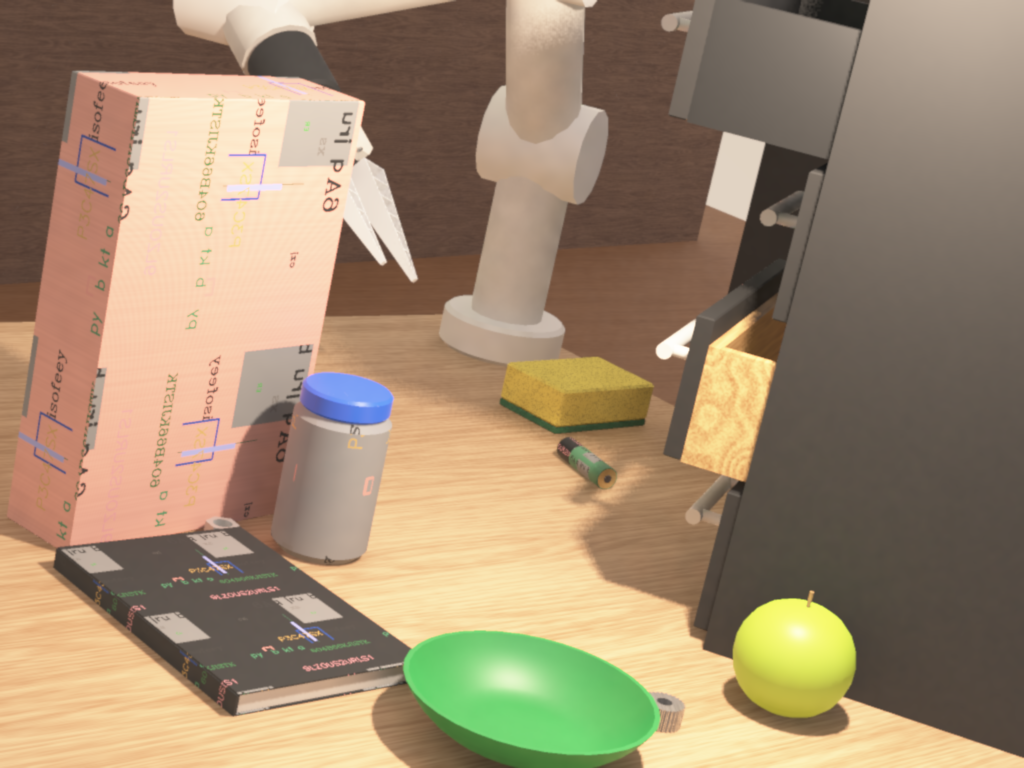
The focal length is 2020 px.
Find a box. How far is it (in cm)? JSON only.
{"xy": [178, 300], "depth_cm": 122.9}
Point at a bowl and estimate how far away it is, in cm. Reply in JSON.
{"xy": [529, 699], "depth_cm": 116.5}
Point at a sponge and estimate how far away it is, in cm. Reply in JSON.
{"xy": [576, 394], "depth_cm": 166.3}
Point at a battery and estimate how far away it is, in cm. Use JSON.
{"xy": [587, 463], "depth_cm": 156.6}
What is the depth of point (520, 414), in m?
1.691
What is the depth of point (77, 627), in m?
1.143
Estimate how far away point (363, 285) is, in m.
5.468
